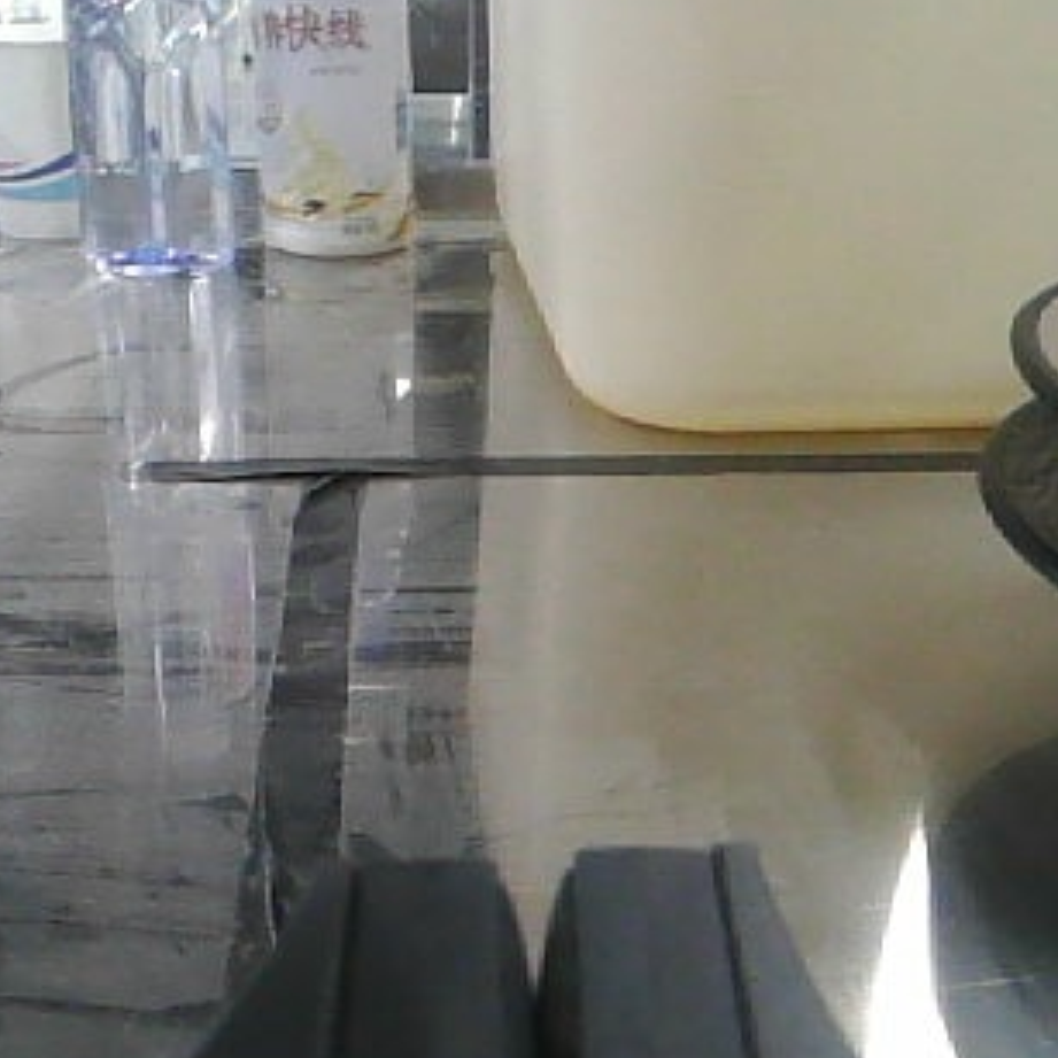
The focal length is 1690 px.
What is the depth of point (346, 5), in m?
0.665
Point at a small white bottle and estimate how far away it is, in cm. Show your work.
Position in the image: (332, 25)
Opposite edges: (248, 33), (409, 21)
Span in pixels = √((409 − 248)² + (33 − 21)²) = 161 px
Physical span ≈ 6.4 cm
Depth = focal length × physical span / span in pixels = 1690 × 6.4 / 161 = 67.2 cm
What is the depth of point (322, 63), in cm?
67.3
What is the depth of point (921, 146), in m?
0.453
